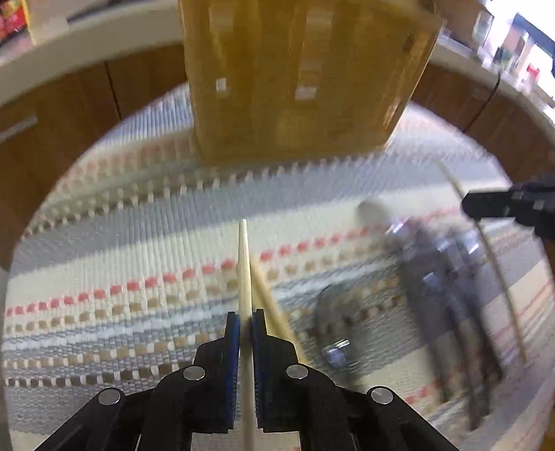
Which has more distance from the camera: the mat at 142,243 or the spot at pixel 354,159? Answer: The spot at pixel 354,159
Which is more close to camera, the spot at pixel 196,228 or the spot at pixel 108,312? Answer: The spot at pixel 108,312
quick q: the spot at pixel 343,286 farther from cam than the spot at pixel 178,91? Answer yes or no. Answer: No
